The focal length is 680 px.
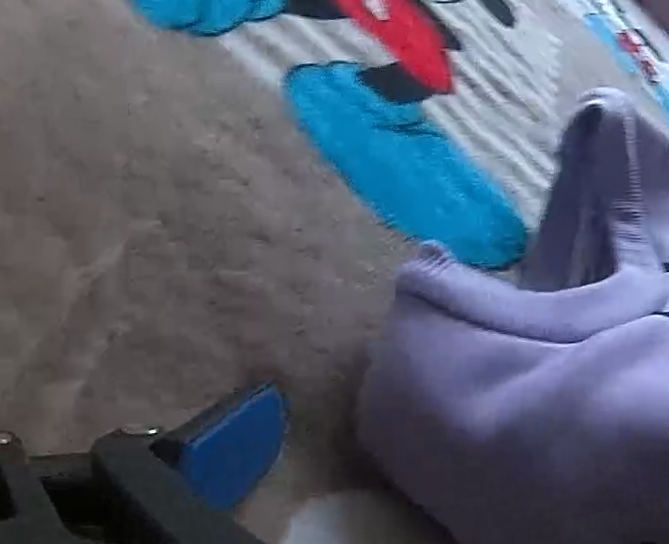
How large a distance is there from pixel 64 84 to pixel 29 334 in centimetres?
6.3

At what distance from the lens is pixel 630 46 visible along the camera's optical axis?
67.2cm

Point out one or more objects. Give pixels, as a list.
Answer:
- crumpled lilac sweater (572,380)

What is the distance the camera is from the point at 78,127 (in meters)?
0.142

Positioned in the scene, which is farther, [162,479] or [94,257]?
[94,257]

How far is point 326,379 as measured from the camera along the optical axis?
0.491 feet

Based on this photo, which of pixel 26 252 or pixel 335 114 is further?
pixel 335 114

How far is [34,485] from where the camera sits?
0.084 meters

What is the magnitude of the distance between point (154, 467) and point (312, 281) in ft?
0.257

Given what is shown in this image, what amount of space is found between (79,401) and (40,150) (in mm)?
54

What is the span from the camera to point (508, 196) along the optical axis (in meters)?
0.248

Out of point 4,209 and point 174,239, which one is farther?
point 174,239

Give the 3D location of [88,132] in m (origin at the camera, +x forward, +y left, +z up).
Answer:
(0.144, 0.057, 0.030)

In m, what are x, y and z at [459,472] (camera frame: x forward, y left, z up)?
(0.139, -0.026, -0.043)

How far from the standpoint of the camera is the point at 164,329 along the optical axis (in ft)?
0.431

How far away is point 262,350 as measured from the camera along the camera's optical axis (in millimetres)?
143

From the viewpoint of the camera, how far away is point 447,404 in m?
0.141
